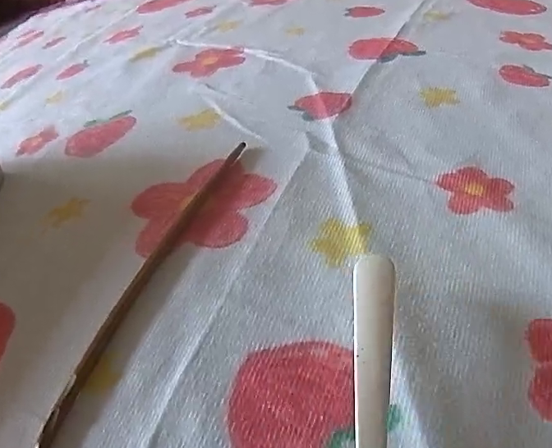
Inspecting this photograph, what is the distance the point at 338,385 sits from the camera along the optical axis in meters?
0.15

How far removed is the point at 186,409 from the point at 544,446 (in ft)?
0.37

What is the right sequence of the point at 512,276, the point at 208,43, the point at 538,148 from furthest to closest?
the point at 208,43 → the point at 538,148 → the point at 512,276

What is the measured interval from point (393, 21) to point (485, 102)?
0.529 feet

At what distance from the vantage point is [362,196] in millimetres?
218

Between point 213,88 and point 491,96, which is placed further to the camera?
point 213,88

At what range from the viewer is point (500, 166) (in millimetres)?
223

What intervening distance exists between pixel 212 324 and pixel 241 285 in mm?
20

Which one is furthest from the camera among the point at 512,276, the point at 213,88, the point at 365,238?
the point at 213,88

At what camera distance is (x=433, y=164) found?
0.23 metres

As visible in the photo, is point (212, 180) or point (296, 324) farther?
point (212, 180)

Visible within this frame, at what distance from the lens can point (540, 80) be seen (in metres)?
0.29

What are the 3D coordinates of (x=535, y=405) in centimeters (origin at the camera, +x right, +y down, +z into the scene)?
(7.8, 5.2, 13.0)

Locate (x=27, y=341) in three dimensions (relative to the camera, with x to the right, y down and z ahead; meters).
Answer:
(-0.105, 0.042, 0.190)

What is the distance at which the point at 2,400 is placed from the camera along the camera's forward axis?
17.0 centimetres

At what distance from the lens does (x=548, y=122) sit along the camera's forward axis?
0.25 m

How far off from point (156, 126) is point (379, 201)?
6.23 inches

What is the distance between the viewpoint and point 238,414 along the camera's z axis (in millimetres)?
148

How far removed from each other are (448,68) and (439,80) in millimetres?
22

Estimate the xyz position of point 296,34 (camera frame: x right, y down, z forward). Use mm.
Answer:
(10, -156, 393)

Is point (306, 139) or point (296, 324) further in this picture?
point (306, 139)

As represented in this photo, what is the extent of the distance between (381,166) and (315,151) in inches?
1.40

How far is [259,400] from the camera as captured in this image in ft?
0.49
